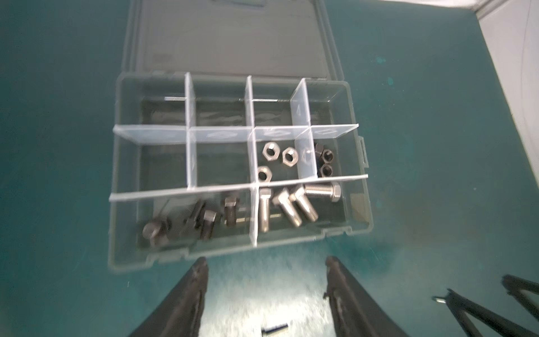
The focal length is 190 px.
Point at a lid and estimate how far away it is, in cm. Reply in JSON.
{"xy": [233, 38], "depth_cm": 30.4}
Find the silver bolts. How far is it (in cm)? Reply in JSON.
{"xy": [287, 205], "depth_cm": 25.3}
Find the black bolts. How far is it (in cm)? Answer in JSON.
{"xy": [208, 225], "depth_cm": 23.0}
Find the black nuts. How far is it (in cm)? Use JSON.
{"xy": [327, 158], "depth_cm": 29.3}
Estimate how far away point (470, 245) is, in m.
0.319
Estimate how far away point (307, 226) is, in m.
0.261
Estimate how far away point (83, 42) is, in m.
0.260
